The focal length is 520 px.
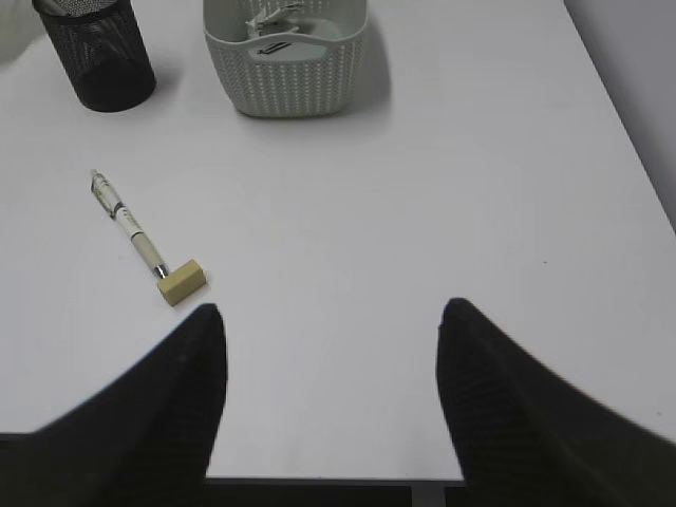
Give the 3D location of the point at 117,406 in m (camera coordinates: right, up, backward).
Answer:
(-0.033, -0.026, -0.078)

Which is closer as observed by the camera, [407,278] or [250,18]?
[407,278]

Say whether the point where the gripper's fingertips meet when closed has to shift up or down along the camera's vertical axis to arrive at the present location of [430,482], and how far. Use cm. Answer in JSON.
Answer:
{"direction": "down", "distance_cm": 12.1}

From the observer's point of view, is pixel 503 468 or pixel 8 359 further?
pixel 8 359

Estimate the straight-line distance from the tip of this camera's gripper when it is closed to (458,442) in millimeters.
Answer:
34

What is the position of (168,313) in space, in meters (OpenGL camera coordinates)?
(-0.124, -0.057, -0.374)

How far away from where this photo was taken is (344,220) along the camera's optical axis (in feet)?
1.40

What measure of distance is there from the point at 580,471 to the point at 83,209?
445mm

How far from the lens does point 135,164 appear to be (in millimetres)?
464

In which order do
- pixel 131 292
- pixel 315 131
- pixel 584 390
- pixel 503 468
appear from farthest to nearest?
pixel 315 131 → pixel 131 292 → pixel 584 390 → pixel 503 468

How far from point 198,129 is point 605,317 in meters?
0.38

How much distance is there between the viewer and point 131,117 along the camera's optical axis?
502 millimetres

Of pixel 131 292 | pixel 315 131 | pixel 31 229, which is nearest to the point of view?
pixel 131 292

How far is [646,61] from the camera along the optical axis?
19.63 inches

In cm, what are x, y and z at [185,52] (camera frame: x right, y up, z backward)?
(-16.8, 19.8, -56.7)

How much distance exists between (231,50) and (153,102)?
128 mm

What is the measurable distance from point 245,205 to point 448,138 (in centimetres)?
19.9

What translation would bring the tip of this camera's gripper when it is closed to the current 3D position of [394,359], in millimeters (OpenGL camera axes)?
(38, -60, -232)

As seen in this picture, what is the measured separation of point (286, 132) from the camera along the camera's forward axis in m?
0.49

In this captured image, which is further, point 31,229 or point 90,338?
point 31,229

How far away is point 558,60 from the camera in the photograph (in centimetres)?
55.9

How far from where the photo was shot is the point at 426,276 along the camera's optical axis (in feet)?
1.29

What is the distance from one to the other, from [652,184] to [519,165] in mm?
124

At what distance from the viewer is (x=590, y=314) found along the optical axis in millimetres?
376

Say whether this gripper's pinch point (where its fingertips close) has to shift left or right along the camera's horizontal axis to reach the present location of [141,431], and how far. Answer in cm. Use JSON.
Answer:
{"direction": "left", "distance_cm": 2.6}

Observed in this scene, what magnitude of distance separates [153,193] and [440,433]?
0.30 m

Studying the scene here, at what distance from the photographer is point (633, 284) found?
0.39m
